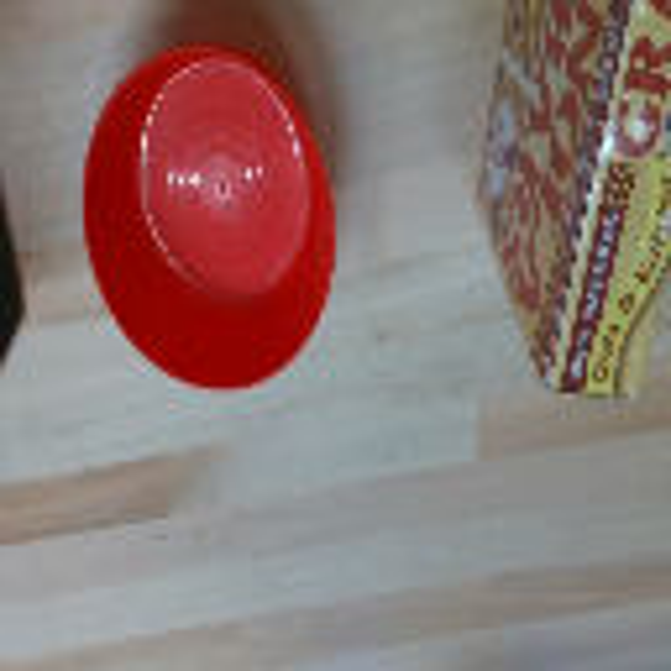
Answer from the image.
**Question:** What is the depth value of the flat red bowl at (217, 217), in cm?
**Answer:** 32 cm

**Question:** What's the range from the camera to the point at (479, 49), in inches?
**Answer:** 12 in

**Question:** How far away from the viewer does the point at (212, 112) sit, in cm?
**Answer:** 31 cm

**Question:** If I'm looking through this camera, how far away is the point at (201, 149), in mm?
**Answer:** 312 mm

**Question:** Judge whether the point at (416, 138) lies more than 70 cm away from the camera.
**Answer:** no

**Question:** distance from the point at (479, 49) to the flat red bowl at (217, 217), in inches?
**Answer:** 6 in

